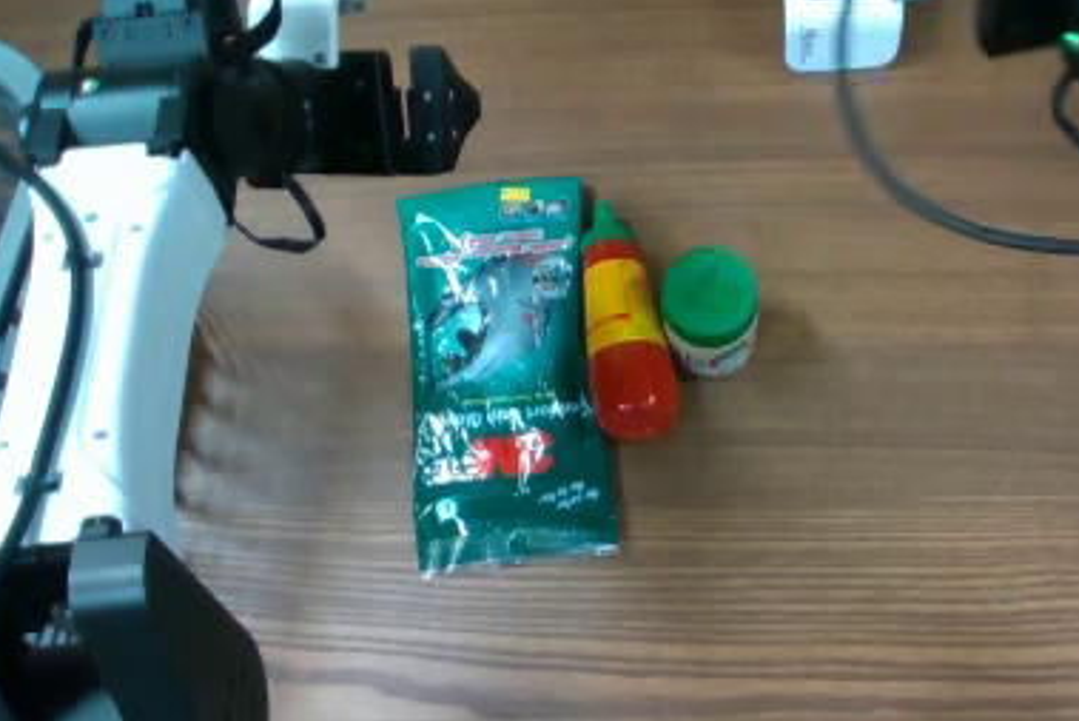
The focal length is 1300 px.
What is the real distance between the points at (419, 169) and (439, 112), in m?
0.04
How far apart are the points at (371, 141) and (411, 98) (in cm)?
3.3
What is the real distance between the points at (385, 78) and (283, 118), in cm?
6.4
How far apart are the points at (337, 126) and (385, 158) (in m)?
0.03
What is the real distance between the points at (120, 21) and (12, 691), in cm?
30.0
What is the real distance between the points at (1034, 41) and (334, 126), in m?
0.36
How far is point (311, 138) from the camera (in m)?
0.67
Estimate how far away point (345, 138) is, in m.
0.70
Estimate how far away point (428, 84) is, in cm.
71.0
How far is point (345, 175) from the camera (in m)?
0.71
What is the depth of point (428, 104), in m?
0.71
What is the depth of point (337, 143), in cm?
69.8
